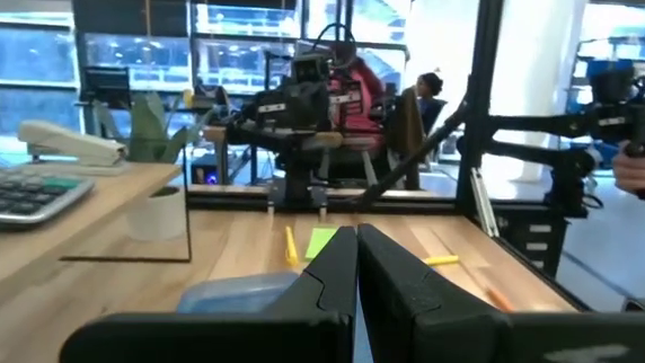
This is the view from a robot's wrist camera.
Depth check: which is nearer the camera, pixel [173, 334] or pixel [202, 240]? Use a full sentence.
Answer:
Of the two, pixel [173, 334] and pixel [202, 240], the one nearest the camera is pixel [173, 334].
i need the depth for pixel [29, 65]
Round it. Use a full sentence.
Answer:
From the viewpoint of this photo, pixel [29, 65] is 348 centimetres away.
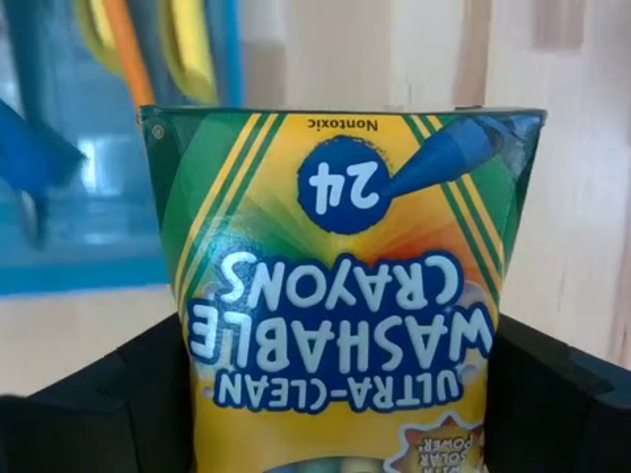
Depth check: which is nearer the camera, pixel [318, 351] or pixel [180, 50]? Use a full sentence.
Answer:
Of the two, pixel [318, 351] and pixel [180, 50], the one nearest the camera is pixel [318, 351].
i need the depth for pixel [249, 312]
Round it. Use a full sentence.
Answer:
From the viewpoint of this photo, pixel [249, 312] is 7 centimetres away.
